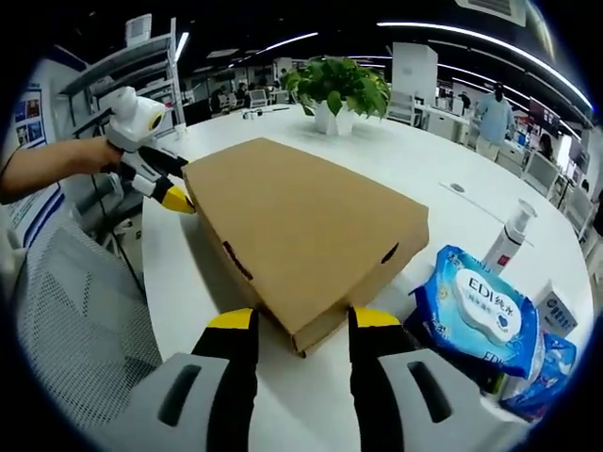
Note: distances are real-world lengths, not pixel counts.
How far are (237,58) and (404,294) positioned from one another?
7269mm

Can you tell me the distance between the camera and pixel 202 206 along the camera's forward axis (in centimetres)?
17.6

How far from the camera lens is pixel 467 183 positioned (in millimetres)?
384

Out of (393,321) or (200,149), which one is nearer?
(393,321)

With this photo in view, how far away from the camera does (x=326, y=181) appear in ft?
0.63

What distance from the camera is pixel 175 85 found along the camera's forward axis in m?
1.29

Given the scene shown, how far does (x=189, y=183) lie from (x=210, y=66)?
22.844 feet

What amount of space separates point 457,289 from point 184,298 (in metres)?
0.29

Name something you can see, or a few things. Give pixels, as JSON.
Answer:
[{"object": "small carton", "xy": [558, 311]}, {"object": "pump bottle", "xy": [509, 235]}]

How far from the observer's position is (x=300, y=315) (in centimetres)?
9.4

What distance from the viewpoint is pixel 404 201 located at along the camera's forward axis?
15.9 centimetres

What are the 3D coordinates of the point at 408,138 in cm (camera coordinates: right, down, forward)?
(41.3, -32.7, 64.8)

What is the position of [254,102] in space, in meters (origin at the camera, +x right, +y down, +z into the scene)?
(-1.251, -3.164, 4.426)

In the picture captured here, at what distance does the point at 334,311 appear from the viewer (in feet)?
0.34

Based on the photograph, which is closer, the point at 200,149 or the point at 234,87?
the point at 200,149

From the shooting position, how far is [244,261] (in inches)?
4.87

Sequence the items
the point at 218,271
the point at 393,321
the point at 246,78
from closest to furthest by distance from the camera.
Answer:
1. the point at 393,321
2. the point at 218,271
3. the point at 246,78

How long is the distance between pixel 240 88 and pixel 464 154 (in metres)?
6.50
